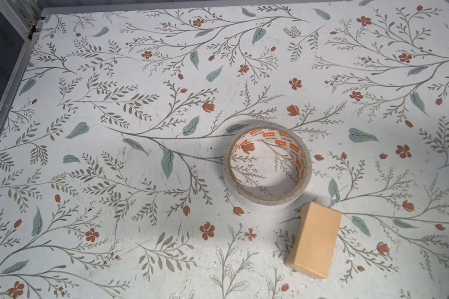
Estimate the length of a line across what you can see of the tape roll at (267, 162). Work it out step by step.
Physical span ≈ 9.4 cm
Edge pixels: (264, 122), (270, 211)
Span in the image = √((270 - 264)² + (211 - 122)²) = 89 px
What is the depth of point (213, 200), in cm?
26.2
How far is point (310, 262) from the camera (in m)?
0.20
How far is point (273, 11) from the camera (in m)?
0.35
